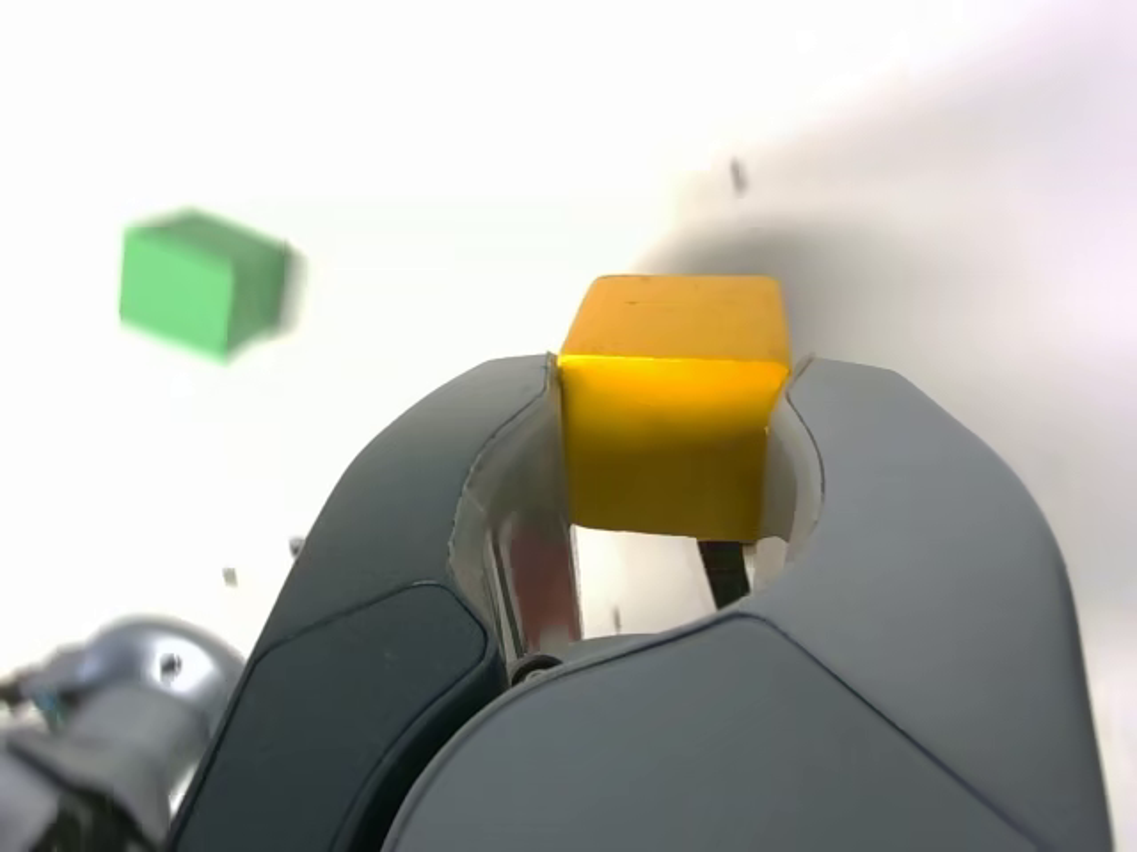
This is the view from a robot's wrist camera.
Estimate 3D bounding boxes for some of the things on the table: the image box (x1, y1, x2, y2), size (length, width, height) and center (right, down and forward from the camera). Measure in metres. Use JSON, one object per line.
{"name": "green cube", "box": [119, 211, 291, 359], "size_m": [0.043, 0.038, 0.040], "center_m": [-0.132, -0.056, 0.256]}

